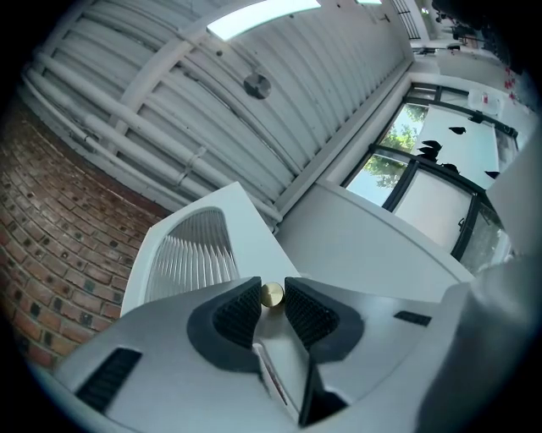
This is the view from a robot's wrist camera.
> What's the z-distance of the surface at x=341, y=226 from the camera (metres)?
1.08
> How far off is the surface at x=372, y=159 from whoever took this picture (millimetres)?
1479
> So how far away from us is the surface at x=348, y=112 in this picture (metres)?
1.38
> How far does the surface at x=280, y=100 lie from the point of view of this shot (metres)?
1.06
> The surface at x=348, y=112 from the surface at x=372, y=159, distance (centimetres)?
76
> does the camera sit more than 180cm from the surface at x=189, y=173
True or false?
False
